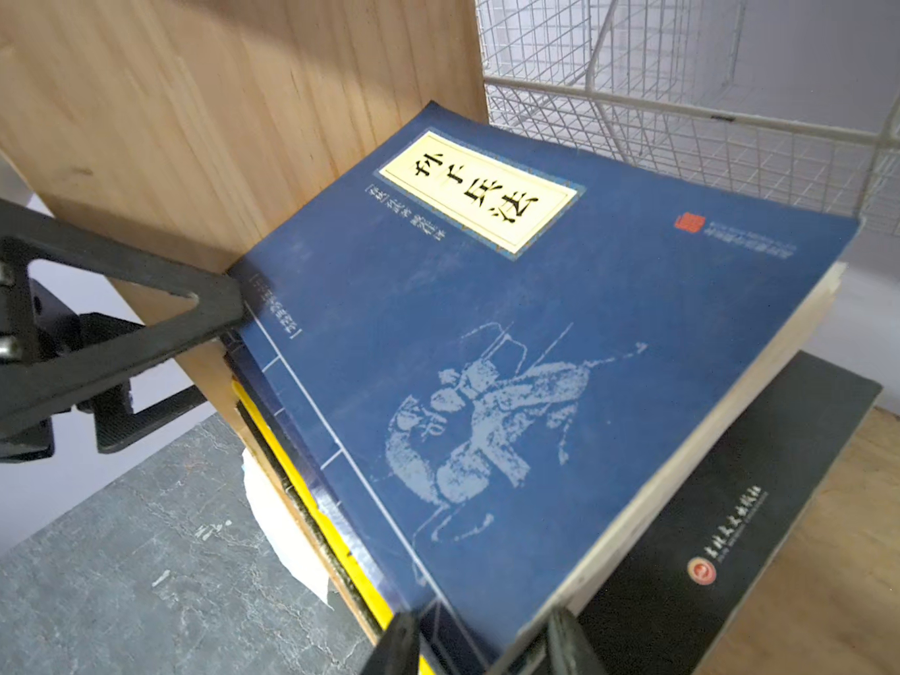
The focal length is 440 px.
If the yellow book @ 327,528 were nudged slightly to the left from the camera's view, would the yellow book @ 327,528 and the top navy book @ 526,383 end up closer together or further apart?
further apart

Along the image's horizontal, which way should someone push the black book @ 764,480 to move it toward the yellow book @ 327,528, left or right?
left

Suppose the top navy book @ 526,383 is dragged straight away from the black book @ 764,480. Which way does it move in the camera's view, right or left?
left

